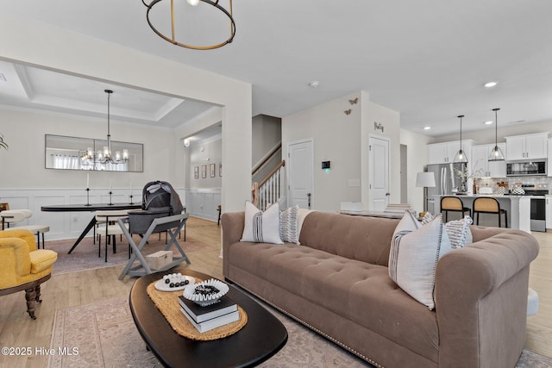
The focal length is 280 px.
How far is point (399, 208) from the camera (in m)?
3.43
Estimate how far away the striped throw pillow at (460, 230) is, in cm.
172.5
